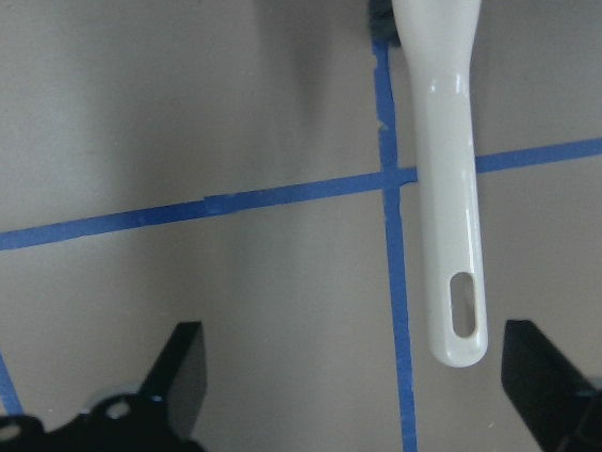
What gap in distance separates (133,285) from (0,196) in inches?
3.20

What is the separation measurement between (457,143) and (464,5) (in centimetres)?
5.3

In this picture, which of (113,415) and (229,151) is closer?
(113,415)

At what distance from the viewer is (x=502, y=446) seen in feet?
1.131

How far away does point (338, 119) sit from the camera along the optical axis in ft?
0.851

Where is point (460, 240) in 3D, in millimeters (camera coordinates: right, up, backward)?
(66, -6, -203)

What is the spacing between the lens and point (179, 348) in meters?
0.131

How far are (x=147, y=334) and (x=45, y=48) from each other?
0.161m

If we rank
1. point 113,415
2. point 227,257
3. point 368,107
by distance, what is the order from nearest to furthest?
1. point 113,415
2. point 368,107
3. point 227,257

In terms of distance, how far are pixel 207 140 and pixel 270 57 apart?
0.174 feet

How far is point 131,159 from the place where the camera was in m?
0.259

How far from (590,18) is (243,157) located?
19.4 cm

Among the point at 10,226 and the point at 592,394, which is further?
the point at 10,226

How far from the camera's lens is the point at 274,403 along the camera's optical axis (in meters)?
0.319

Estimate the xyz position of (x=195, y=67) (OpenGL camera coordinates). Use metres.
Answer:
(-0.052, 0.078, -0.246)

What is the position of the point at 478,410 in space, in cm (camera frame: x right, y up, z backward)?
(11.9, -12.4, -33.3)

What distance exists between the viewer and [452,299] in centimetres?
20.6

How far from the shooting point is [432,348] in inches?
8.46

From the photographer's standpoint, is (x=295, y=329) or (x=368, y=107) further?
(x=295, y=329)

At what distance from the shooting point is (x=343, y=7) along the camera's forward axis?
0.789ft

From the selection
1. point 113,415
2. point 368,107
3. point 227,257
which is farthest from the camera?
point 227,257

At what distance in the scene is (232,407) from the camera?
0.318 meters

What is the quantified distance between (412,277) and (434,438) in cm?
12.4
